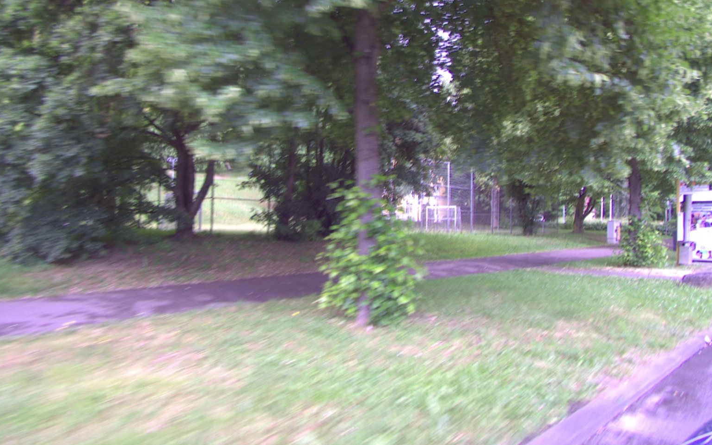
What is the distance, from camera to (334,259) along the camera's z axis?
6.44m

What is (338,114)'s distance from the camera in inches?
193

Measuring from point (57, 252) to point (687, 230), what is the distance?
61.2 feet

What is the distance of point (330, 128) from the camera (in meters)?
9.80

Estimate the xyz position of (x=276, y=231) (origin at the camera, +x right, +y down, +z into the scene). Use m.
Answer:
(-2.82, 0.29, 15.96)

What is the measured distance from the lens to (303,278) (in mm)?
10783

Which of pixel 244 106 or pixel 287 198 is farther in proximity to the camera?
pixel 287 198

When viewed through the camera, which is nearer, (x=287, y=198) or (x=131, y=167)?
(x=131, y=167)

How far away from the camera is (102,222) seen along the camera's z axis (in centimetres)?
1187

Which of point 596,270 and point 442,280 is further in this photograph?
point 596,270

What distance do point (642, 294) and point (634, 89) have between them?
537 centimetres

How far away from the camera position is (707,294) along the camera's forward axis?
8.97m

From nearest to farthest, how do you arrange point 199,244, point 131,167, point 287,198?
1. point 131,167
2. point 199,244
3. point 287,198

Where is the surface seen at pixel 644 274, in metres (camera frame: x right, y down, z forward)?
(7.89, 1.37, 13.23)

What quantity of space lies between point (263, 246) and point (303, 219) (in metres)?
1.79

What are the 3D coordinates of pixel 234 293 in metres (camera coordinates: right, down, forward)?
(-2.33, 1.30, 8.60)

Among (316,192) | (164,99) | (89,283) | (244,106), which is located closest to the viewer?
(164,99)

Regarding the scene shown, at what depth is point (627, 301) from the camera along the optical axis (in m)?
8.11

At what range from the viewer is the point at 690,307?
25.2 ft

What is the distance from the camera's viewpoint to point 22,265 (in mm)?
9266

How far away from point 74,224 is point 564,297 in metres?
10.2

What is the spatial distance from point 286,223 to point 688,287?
37.2 ft

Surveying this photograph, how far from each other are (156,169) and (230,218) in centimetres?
2783
